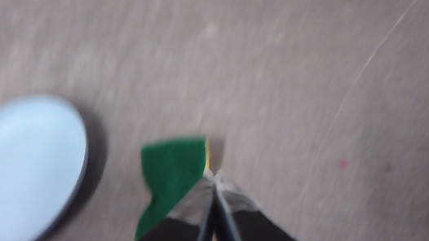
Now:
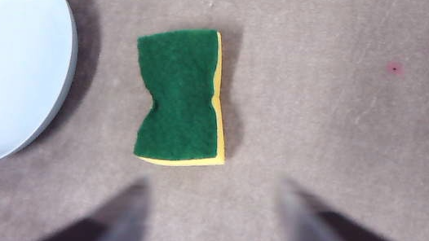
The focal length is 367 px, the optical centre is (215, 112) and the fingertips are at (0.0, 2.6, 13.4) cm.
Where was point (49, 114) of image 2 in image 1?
[55, 215]
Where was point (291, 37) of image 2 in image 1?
[263, 144]
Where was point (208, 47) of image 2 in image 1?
[198, 152]
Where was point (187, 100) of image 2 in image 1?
[181, 193]
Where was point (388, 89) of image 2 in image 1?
[340, 179]
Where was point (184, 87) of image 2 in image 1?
[178, 184]
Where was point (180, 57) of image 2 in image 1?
[175, 162]
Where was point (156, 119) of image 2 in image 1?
[154, 209]
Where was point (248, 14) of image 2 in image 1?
[228, 129]
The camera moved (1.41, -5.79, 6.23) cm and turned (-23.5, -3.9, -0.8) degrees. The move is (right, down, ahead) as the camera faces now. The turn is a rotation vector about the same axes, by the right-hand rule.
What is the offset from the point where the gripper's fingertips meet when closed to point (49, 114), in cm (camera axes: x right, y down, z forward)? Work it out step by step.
Same point in image 1: (55, 215)
Lens distortion: small
Without the rotation = (55, 215) rotated by (23.5, 3.9, 0.8) degrees = (88, 59)
Disparity in y = 59 − 114 = -55 px
Pixels from centre = 59 − 112 = -53 px
Depth = (focal length × move down − pixels from centre × move ahead) / disparity = (367 × (-5.79) − (-53) × 6.23) / (-55) = (-2124.93 − (-330.19)) / (-55) = -1794.74 / (-55) = 32.6 cm
Right of the camera = (x − centre x) × depth / focal length = (49 − 215) × 32.6 / 367 = -14.7 cm
Down from the camera = (y − centre y) × depth / focal length = (114 − 112) × 32.6 / 367 = 0.2 cm
From the fingertips = (right, down, depth) − fingertips = (-14.7, 0.2, 32.6) − (0.0, 2.6, 13.4) = (-14.7, -2.4, 19.2) cm
Between the fingers? no
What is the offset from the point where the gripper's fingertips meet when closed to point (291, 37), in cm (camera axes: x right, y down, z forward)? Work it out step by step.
Same point in image 1: (263, 144)
Lens distortion: small
Without the rotation = (263, 144) rotated by (23.5, 3.9, 0.8) degrees = (293, -11)
Disparity in y = -11 − 37 = -48 px
Pixels from centre = -11 − 112 = -123 px
Depth = (focal length × move down − pixels from centre × move ahead) / disparity = (367 × (-5.79) − (-123) × 6.23) / (-48) = (-2124.93 − (-766.29)) / (-48) = -1358.64 / (-48) = 28.3 cm
Right of the camera = (x − centre x) × depth / focal length = (291 − 215) × 28.3 / 367 = 5.9 cm
Down from the camera = (y − centre y) × depth / focal length = (37 − 112) × 28.3 / 367 = -5.8 cm
From the fingertips = (right, down, depth) − fingertips = (5.9, -5.8, 28.3) − (0.0, 2.6, 13.4) = (5.9, -8.4, 14.9) cm
Between the fingers? no
